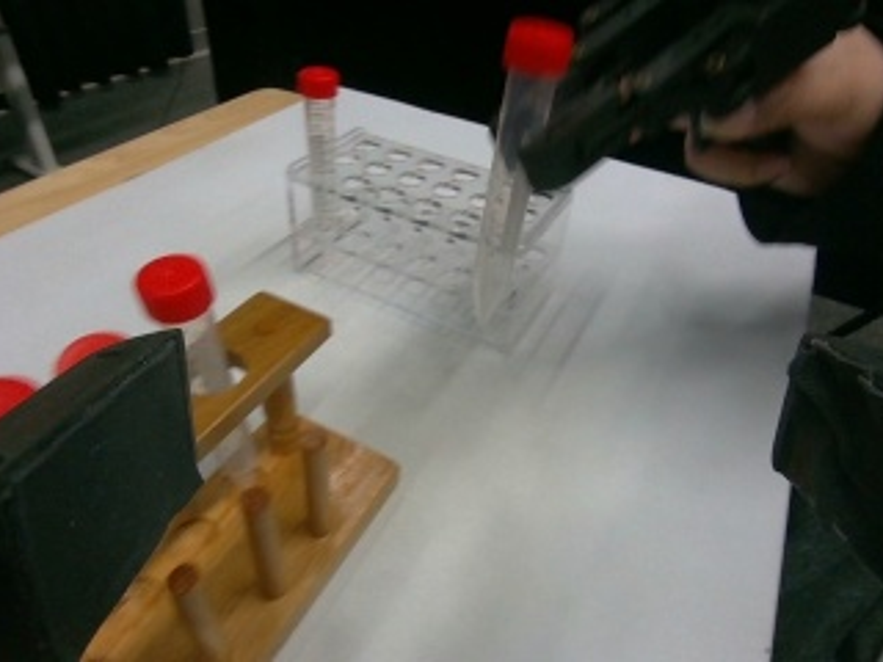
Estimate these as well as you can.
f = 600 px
width of the red screw cap seen at [172, 285] (metres): 0.018
the red screw cap seen at [172, 285] distance to camera (metres): 0.170
range to the red-capped test tube seen at [539, 39] (metres): 0.186
